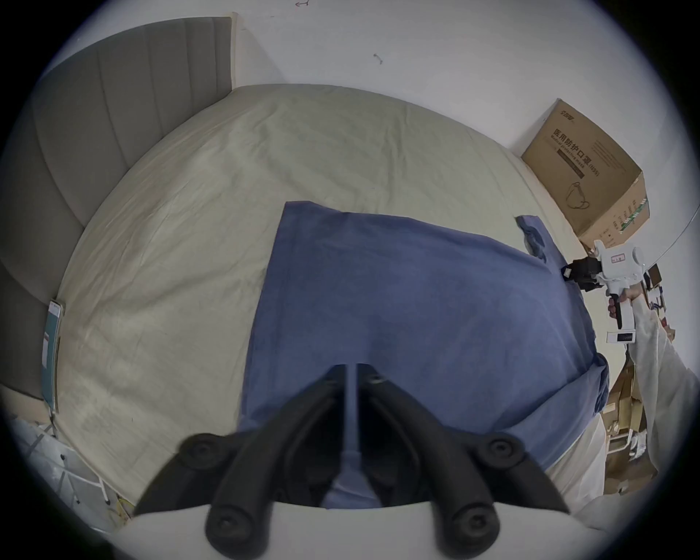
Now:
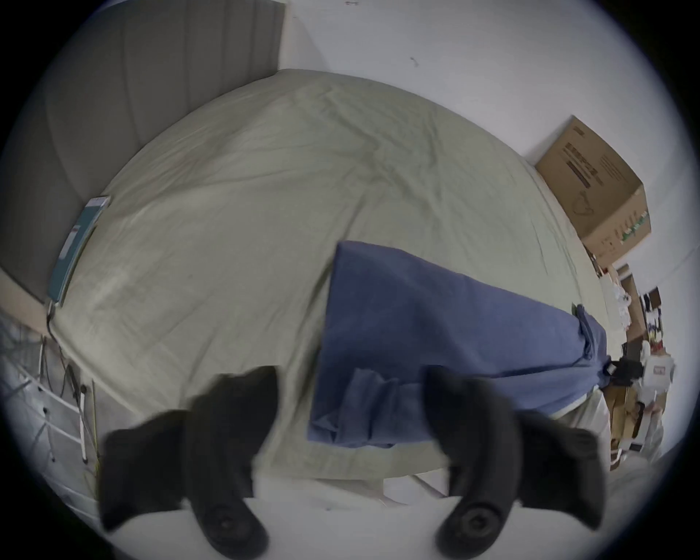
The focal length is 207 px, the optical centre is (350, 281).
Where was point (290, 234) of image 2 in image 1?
[197, 379]
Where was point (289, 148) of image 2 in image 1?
[198, 233]
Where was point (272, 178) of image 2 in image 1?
[176, 293]
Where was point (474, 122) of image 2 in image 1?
[452, 118]
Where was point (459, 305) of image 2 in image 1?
hidden
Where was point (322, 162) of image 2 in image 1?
[231, 250]
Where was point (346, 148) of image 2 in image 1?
[265, 214]
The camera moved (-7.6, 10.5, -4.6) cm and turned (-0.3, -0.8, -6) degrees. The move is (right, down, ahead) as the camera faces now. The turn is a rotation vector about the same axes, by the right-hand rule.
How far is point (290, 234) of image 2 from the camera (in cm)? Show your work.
In image 1: (197, 379)
Lens distortion: too large to triangulate
Estimated depth ≈ 17.2 cm
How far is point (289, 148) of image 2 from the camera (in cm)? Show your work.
In image 1: (198, 233)
Lens distortion: too large to triangulate
Estimated depth ≈ 23.1 cm
